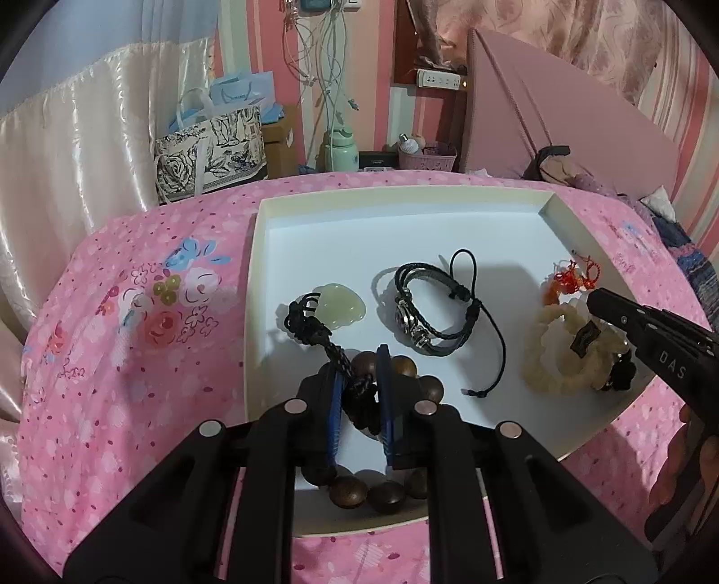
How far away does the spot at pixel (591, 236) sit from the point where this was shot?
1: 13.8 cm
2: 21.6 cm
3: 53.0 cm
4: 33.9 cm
2
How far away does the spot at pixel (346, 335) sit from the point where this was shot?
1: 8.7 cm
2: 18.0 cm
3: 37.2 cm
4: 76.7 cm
2
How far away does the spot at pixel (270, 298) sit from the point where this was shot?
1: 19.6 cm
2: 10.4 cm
1
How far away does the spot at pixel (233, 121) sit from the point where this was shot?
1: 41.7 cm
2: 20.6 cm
1
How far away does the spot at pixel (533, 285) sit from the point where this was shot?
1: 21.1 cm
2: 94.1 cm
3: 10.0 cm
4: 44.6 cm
1
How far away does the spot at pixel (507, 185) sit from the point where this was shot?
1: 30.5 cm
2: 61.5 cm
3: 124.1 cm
1
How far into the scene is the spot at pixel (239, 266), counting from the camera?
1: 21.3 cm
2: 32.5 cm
1
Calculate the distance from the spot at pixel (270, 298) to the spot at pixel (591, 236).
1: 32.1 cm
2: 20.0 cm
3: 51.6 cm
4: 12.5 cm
1
